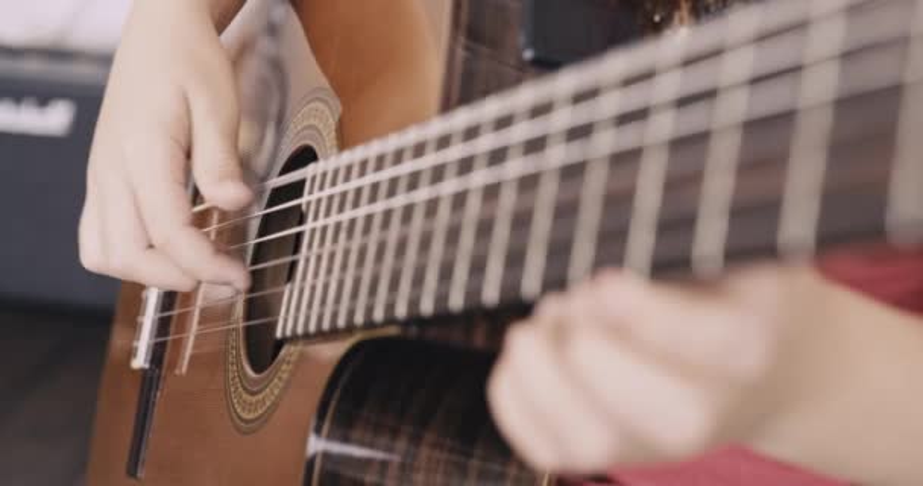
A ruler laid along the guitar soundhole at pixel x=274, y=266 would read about 0.082 m.
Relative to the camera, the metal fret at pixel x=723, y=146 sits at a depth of 0.302 m.
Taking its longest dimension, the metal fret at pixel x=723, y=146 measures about 0.055 m.
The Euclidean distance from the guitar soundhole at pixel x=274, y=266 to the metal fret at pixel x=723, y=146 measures 0.265 m.
